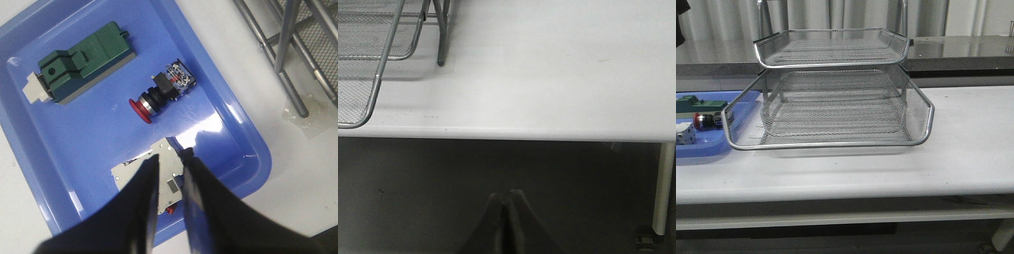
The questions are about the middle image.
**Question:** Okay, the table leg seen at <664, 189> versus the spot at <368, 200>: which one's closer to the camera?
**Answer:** the table leg seen at <664, 189>

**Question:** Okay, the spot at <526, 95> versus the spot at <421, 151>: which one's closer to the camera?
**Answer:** the spot at <526, 95>

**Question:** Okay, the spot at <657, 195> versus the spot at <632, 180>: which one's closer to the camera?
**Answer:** the spot at <657, 195>

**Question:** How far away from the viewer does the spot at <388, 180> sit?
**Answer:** 119.3 centimetres

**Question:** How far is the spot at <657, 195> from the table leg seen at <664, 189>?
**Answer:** 3.5 centimetres

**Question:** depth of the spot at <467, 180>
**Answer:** 117.1 centimetres

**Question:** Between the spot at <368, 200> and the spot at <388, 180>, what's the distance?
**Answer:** 9.8 centimetres

